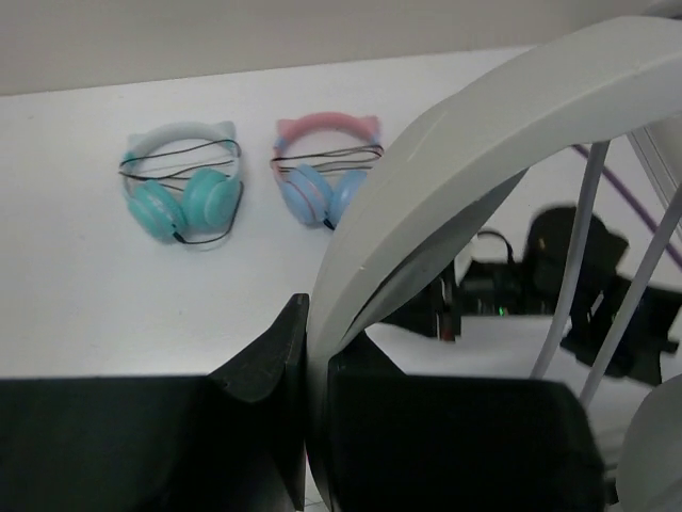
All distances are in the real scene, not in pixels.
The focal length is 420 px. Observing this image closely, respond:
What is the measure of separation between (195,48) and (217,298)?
41.6cm

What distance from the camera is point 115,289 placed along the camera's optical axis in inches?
23.42

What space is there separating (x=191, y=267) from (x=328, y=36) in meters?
0.452

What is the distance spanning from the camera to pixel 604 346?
1.113ft

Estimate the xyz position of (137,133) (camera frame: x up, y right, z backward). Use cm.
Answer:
(20.9, -33.6, -68.9)

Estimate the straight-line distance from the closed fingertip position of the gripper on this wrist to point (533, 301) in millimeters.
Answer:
297

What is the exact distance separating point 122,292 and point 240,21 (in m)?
0.453

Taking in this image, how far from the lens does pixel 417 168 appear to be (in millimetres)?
75

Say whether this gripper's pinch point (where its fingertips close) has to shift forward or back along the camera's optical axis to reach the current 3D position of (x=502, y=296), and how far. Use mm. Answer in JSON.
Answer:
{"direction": "forward", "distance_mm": 235}

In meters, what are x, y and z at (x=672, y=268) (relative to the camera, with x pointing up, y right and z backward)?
(-0.014, 0.536, -0.668)

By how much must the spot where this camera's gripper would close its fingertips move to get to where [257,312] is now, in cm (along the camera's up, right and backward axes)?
(-5.8, -11.3, -44.9)

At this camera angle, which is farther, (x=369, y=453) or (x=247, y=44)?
(x=247, y=44)

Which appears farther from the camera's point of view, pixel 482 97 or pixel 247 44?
pixel 247 44

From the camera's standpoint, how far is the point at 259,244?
63.5 cm

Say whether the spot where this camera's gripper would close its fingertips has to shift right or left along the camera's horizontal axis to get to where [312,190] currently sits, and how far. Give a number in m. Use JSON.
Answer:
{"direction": "left", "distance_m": 0.034}

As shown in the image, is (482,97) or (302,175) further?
(302,175)

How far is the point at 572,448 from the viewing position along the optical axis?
31 millimetres

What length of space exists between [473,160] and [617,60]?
0.024 metres

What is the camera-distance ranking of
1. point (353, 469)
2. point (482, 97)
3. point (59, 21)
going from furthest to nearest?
point (59, 21) > point (482, 97) > point (353, 469)

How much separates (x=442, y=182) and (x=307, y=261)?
1.858ft

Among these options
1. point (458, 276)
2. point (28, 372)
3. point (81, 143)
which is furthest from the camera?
point (81, 143)

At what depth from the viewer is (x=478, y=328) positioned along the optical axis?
61.3 cm

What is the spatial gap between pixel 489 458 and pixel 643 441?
6.68 inches

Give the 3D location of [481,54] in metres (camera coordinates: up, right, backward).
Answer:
(0.397, 0.272, -0.806)

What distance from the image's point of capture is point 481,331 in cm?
61.1

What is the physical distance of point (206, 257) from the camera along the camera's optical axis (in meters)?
0.622

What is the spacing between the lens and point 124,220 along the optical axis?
63.3cm
